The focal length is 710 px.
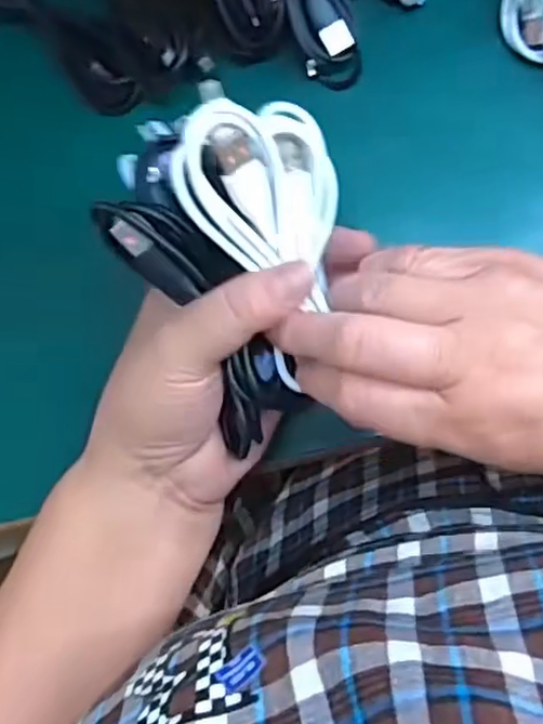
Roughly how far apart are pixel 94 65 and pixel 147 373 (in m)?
0.182

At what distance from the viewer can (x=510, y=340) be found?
0.731 ft

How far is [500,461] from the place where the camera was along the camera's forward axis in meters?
0.237

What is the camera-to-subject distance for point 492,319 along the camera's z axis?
225 mm

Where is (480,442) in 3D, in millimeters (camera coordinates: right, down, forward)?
(70, 27, 232)

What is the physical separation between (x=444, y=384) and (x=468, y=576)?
0.218 feet

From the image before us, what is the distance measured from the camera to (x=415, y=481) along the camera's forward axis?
1.206 ft

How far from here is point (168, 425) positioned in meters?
0.279

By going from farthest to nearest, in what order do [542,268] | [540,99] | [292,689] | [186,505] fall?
1. [540,99]
2. [186,505]
3. [542,268]
4. [292,689]

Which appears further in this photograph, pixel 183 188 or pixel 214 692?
pixel 183 188

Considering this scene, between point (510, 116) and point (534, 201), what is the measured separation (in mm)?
45

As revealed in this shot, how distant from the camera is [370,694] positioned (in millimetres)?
194

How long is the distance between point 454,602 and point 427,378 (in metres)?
0.072

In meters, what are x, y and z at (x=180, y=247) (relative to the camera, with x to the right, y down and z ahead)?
(-0.033, -0.042, 0.265)

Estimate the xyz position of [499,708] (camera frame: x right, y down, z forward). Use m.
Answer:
(0.057, 0.087, 0.178)

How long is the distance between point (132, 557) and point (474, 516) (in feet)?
0.518

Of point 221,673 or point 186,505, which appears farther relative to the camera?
point 186,505

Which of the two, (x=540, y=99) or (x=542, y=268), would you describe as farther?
(x=540, y=99)

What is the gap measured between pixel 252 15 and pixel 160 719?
29.5 centimetres

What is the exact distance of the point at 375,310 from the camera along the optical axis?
0.237 metres

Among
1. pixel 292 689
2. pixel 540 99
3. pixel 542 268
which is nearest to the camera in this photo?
pixel 292 689

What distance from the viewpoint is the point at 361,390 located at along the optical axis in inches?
9.27

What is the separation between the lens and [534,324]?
226 mm
